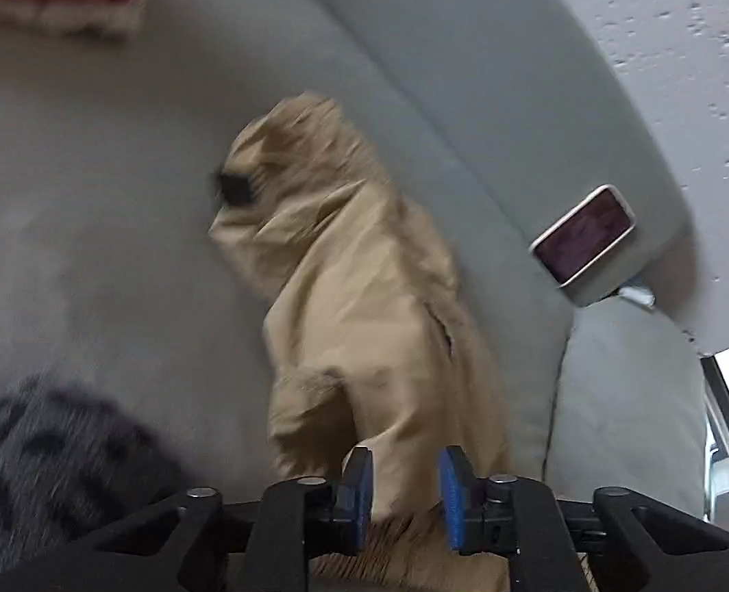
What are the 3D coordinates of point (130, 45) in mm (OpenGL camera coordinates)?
(-175, 185, -312)

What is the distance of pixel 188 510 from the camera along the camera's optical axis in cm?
8.5

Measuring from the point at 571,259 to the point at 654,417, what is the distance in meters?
0.266

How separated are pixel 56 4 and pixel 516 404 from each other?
529mm

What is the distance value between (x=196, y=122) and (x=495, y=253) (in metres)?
0.395

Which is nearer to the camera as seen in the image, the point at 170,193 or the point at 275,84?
the point at 170,193

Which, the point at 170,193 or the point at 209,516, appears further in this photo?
the point at 170,193

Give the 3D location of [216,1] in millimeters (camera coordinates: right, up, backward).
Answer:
(-149, 285, -416)

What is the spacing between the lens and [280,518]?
0.274ft

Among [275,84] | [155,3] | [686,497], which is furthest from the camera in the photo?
[686,497]

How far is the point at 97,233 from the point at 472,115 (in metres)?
0.568

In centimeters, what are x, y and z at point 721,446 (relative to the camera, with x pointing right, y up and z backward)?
(97.2, -40.1, -109.8)

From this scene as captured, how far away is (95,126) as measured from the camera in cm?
26.3

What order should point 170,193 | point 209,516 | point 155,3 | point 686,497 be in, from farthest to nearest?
point 686,497, point 155,3, point 170,193, point 209,516

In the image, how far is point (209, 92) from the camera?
0.356 metres

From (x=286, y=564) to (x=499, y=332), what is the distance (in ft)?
1.584

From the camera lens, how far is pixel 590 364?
63.9 centimetres

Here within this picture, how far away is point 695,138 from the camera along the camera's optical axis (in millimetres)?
710

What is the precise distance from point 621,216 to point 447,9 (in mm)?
399

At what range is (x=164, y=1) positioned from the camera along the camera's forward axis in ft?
1.183

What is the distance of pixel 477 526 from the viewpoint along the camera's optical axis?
9.3cm

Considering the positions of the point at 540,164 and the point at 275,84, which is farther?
the point at 540,164

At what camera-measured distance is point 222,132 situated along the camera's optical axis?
0.347m
